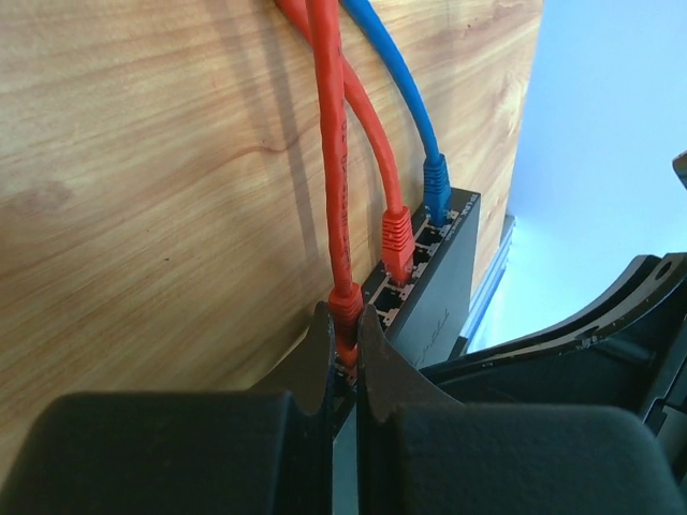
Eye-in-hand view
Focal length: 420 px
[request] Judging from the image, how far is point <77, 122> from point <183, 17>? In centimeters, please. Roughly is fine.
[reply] 3
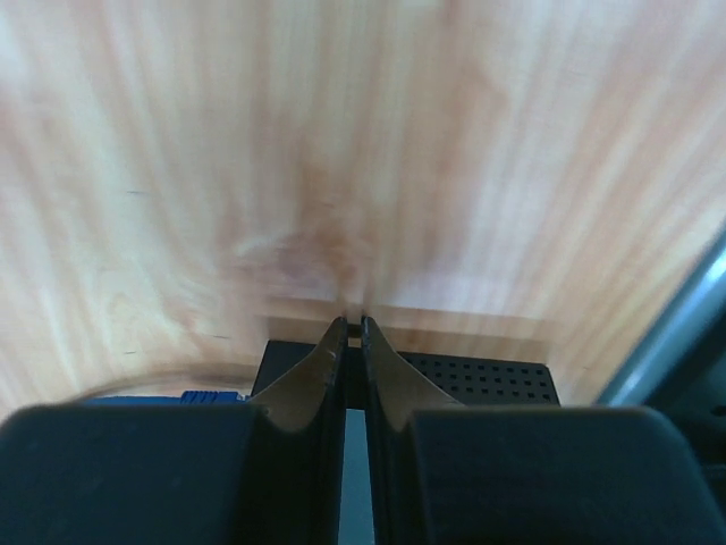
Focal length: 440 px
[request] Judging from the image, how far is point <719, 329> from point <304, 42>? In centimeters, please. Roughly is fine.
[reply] 14
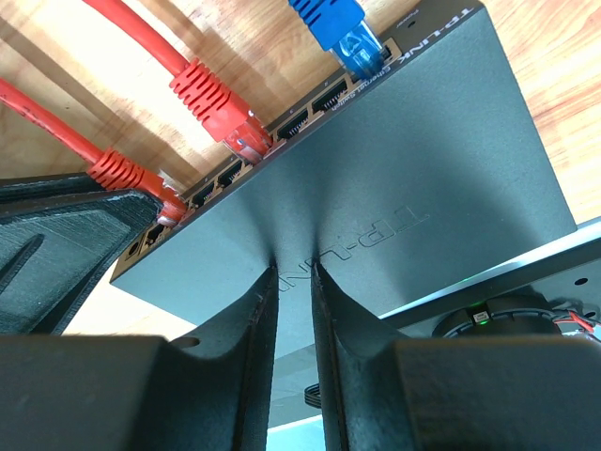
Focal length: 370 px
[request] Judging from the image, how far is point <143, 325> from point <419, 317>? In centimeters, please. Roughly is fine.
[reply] 16
